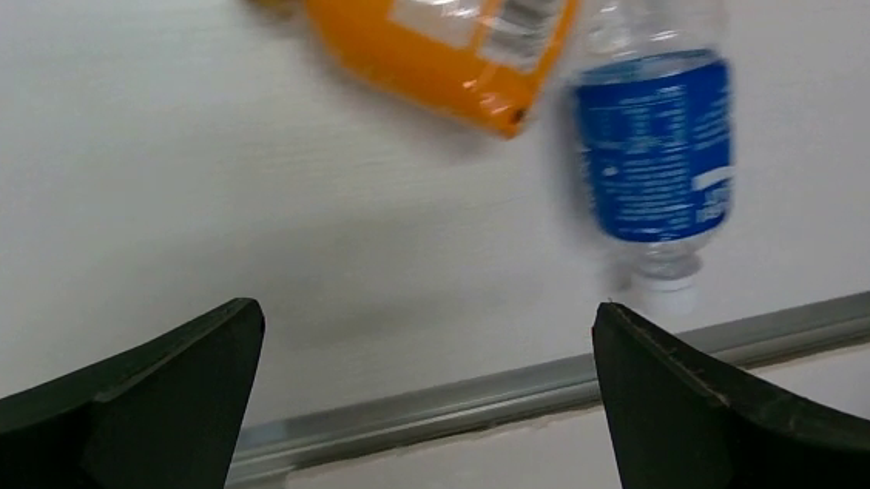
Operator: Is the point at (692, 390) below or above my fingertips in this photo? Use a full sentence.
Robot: The point at (692, 390) appears below the fingertips in the photo.
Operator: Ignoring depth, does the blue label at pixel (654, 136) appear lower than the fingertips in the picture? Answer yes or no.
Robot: No.
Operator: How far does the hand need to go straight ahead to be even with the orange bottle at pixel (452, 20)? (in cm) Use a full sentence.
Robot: The approach depth from the fingertips to the orange bottle at pixel (452, 20) is about 9.6 centimetres.
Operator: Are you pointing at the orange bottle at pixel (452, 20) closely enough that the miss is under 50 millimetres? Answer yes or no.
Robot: Yes.
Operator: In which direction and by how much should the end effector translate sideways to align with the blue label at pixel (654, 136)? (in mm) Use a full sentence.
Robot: To be in line with the blue label at pixel (654, 136), the fingertips should slide 85 millimetres right.
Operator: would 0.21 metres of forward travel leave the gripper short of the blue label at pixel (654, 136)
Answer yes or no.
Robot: No.
